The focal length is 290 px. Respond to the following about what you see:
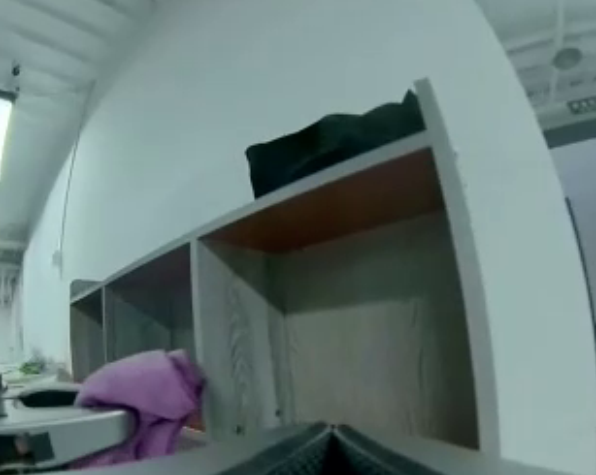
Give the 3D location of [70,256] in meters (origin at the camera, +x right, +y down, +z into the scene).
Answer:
(-1.121, 0.066, 1.271)

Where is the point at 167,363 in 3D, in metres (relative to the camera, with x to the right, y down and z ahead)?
(-0.102, 0.094, 0.204)

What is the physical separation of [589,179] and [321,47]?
3.666 metres

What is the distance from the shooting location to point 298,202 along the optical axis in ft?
0.823

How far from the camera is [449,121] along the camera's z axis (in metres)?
0.304

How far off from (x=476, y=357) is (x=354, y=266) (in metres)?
0.213

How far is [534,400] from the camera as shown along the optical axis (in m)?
0.193

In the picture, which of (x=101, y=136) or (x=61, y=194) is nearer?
(x=101, y=136)

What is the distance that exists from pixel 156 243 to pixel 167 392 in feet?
1.788

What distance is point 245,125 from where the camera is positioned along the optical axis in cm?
53.5

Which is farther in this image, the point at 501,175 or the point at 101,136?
the point at 101,136

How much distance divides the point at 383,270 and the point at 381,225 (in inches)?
2.07

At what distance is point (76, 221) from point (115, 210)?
61.5cm

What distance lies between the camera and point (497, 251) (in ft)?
0.811

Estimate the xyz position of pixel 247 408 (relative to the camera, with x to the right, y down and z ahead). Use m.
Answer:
(-0.062, 0.195, 0.302)

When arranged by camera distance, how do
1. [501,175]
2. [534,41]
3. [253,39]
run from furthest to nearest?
[534,41] > [253,39] > [501,175]

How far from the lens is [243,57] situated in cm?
59.8

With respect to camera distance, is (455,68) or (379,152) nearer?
(379,152)

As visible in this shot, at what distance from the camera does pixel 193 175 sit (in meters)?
0.614

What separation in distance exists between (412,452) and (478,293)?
105mm

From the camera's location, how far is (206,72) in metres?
0.690

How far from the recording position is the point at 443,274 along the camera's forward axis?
278 millimetres

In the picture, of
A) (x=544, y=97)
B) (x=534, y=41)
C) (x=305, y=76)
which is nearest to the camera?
(x=305, y=76)
